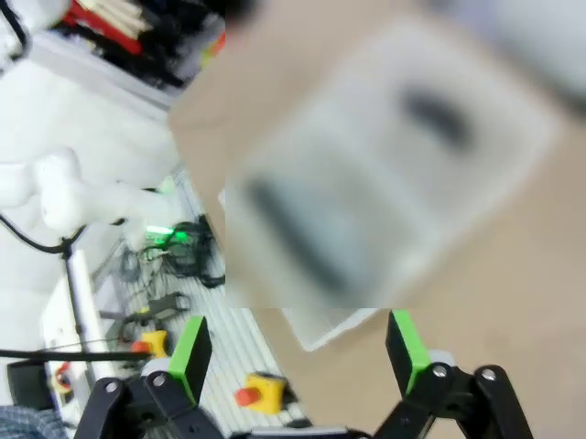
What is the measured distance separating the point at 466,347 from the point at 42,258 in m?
2.447

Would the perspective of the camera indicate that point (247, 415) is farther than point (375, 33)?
Yes

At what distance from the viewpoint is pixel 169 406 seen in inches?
3.52

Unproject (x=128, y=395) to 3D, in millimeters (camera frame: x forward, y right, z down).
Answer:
(95, -58, 60)

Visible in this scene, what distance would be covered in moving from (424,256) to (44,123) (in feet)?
5.900

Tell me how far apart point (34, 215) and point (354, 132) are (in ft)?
6.613

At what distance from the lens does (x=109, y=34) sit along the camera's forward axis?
4.356ft

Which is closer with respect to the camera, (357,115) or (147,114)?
(357,115)

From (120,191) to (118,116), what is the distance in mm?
1112

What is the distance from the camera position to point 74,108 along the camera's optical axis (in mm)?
1363

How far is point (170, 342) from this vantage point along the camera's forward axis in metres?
0.819

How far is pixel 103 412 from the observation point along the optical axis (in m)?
0.082

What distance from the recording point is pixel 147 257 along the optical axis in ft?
2.767

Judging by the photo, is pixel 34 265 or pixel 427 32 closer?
pixel 427 32

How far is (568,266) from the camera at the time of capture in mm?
310

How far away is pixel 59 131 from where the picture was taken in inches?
55.05

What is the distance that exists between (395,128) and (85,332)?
102.7cm

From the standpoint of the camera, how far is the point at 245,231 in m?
0.512

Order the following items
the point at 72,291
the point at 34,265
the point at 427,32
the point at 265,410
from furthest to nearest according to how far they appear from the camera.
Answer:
the point at 34,265
the point at 72,291
the point at 265,410
the point at 427,32

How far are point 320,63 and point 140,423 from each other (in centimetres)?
62.8

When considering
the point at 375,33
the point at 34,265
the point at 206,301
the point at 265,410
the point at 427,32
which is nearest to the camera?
the point at 427,32

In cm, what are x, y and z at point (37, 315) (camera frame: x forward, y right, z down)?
(207.5, -211.3, 74.2)

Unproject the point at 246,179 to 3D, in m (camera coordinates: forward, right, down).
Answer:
(0.534, -0.076, -0.074)
